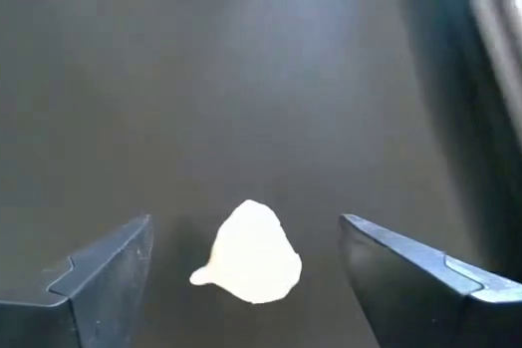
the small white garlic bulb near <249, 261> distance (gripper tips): 0.7 inches
